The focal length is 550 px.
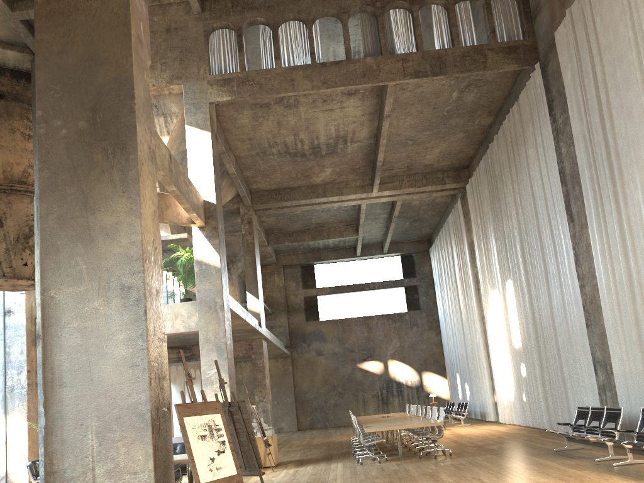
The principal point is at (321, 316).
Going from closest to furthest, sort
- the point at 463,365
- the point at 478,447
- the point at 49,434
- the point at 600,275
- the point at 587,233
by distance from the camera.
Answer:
the point at 49,434 → the point at 600,275 → the point at 587,233 → the point at 478,447 → the point at 463,365

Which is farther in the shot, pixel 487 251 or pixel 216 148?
pixel 487 251

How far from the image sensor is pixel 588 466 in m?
8.69

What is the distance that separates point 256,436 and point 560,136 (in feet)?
122

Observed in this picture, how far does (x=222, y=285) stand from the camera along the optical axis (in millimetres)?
12682

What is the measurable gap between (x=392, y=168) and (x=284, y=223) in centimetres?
654

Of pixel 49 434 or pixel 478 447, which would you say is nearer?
pixel 49 434

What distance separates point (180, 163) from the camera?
1557 cm

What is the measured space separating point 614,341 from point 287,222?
53.8ft

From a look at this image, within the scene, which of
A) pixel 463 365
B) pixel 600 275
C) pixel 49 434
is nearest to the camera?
pixel 49 434

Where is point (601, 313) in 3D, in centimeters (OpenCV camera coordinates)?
(577, -6, 1141)

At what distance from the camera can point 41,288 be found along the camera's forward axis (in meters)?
5.70

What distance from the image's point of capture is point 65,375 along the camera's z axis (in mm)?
5553

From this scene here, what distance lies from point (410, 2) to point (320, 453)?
11760 millimetres

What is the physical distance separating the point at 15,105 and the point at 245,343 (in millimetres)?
12790

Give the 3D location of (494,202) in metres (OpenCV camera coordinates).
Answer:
(5.36, -3.55, 17.21)

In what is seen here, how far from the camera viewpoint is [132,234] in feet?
18.8

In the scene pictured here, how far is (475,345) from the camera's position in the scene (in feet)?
69.5

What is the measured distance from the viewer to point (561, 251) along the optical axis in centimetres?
1267

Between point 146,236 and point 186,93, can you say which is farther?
point 186,93

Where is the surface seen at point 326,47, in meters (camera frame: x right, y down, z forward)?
(0.14, -9.45, 19.43)

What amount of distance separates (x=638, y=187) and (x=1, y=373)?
45071 millimetres

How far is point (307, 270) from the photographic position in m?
29.9
